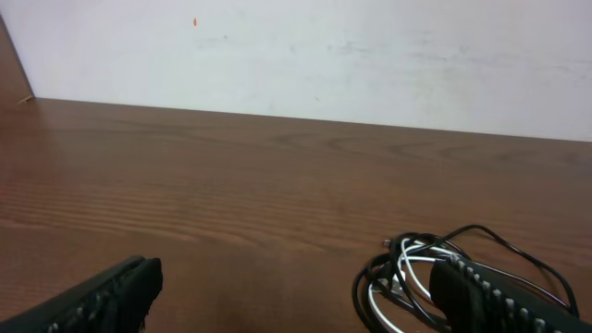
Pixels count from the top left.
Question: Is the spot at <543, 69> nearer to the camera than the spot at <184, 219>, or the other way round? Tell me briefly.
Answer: Pretty sure it's the spot at <184, 219>.

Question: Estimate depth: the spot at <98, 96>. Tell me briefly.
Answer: I'd say 569 mm.

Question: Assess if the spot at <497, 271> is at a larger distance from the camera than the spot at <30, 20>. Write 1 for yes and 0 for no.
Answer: 0

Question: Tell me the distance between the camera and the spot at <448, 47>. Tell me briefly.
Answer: 510 mm from the camera.

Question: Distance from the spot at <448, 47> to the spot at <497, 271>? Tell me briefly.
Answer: Straight line: 376 mm.

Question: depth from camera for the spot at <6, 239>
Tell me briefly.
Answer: Roughly 294 mm.

